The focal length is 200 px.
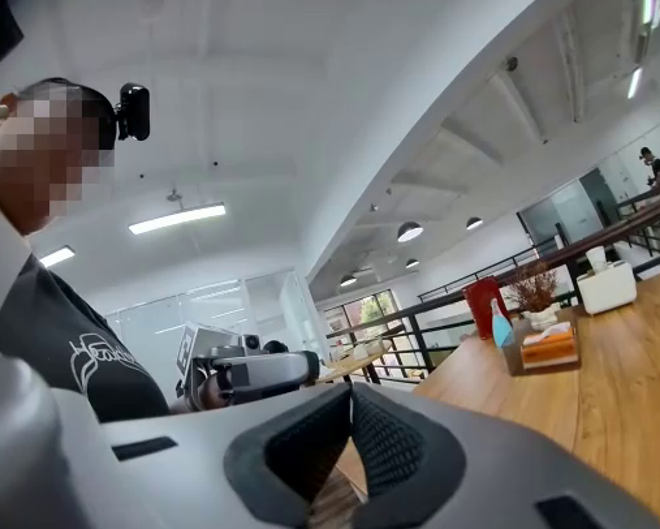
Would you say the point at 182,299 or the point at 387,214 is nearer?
the point at 182,299

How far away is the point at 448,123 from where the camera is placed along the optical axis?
9.646ft

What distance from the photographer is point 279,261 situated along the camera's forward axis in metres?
3.679

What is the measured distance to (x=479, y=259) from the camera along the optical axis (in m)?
5.499

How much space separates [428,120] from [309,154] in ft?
6.663

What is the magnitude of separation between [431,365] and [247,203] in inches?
142.07

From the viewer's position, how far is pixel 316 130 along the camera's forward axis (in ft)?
8.183

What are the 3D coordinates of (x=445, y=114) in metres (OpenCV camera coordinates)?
(0.812, -1.128, 1.128)

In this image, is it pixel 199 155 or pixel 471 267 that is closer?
pixel 199 155

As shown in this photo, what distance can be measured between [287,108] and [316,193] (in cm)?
124.2

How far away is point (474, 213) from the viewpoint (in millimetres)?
5499

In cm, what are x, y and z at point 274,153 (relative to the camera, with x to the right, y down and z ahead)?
(-87.8, -172.9, 285.4)

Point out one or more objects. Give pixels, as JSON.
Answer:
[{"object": "holder", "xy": [544, 343]}]

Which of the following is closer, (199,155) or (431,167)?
(199,155)

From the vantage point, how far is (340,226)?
2.404 m

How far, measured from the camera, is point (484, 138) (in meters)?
3.373

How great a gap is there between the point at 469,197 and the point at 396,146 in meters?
5.511

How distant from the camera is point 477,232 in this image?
5.681 metres
